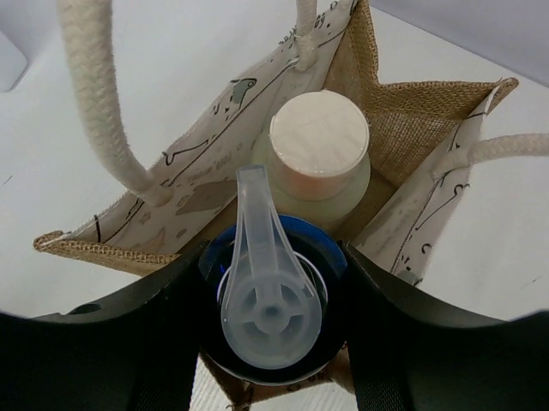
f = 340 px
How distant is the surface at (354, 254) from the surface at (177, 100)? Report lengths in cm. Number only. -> 28.1
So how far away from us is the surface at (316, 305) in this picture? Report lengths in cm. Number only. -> 10.1
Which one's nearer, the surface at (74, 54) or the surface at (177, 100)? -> surface at (74, 54)
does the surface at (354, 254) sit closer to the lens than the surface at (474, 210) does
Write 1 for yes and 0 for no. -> 1
